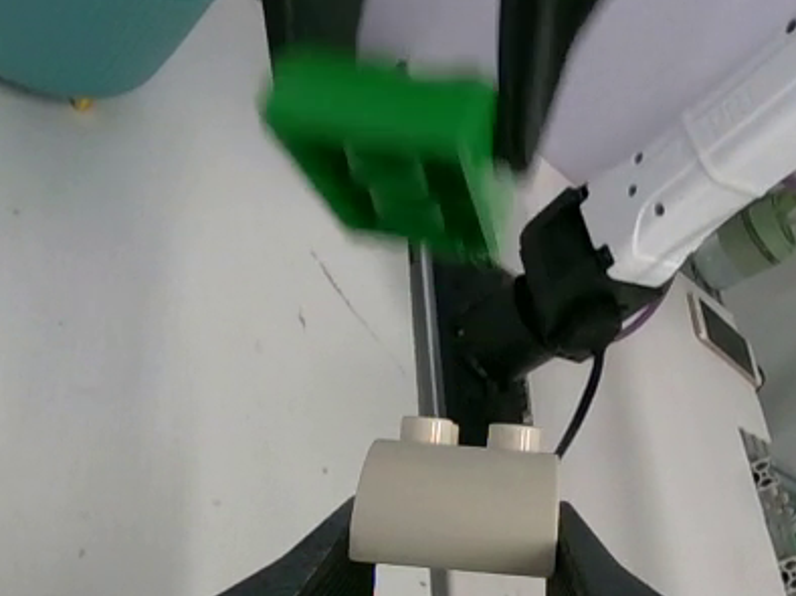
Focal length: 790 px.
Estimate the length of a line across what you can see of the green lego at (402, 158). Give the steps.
Actual span ≈ 4.0 cm
Edge pixels: (276, 134), (508, 179)
Span in pixels = √((508 − 276)² + (179 − 134)²) = 236 px
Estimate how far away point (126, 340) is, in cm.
37.5
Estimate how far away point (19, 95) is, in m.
0.39
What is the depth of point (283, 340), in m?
0.45
